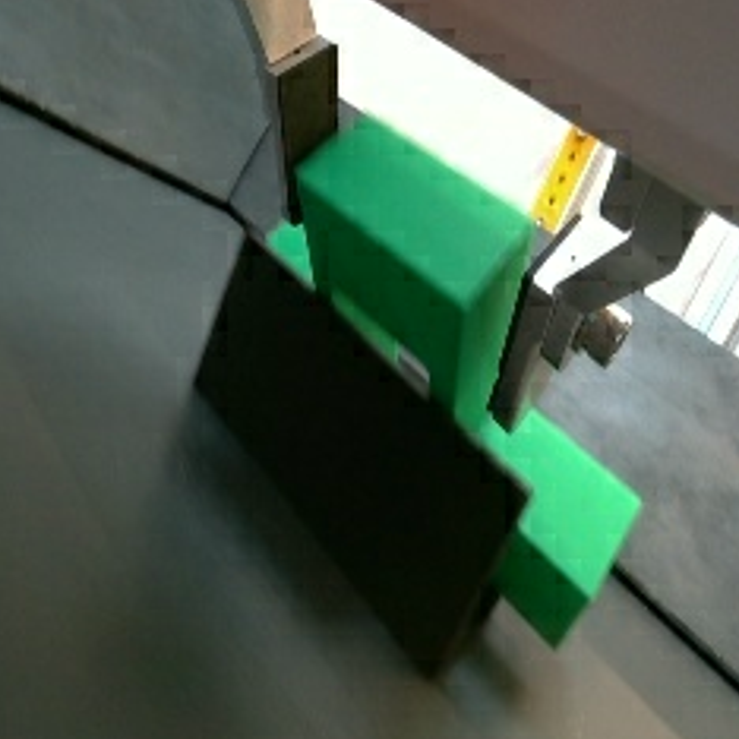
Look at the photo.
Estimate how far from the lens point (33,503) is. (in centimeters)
The camera is 10.5 cm from point (33,503).
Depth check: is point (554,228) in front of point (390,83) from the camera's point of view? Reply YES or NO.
YES
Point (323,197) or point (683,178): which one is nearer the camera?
Point (683,178).
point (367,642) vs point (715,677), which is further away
Point (715,677) is more distant.
